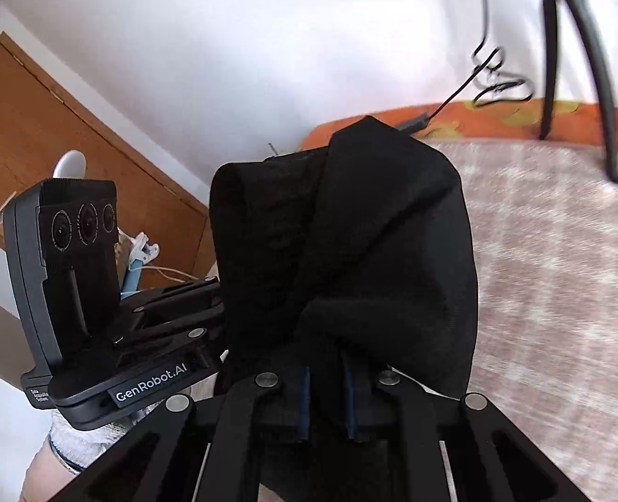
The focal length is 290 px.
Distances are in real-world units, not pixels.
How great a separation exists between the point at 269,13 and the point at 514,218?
1.248 feet

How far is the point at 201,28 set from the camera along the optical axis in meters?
0.36

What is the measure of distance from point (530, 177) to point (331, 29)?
0.28 metres

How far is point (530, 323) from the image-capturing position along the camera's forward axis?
12.9cm

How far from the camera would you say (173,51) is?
1.458 ft

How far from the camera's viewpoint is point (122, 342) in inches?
4.05

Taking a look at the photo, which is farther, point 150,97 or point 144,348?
point 150,97

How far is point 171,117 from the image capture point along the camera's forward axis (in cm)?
78.7

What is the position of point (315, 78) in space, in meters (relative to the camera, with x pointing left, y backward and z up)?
(-0.009, -0.377, 0.260)

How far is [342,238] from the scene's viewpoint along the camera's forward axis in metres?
0.11

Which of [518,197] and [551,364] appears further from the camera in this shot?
[518,197]

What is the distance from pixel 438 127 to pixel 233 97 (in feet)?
1.45

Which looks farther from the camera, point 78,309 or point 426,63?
point 426,63

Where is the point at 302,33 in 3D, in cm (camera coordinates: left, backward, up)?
(1.1, -30.5, 29.1)

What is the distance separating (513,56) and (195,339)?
0.35 metres

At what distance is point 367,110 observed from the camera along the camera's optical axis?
390mm

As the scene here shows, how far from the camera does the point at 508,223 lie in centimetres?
17.0

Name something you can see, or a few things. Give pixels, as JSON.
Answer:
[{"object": "wooden door", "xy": [37, 142]}]
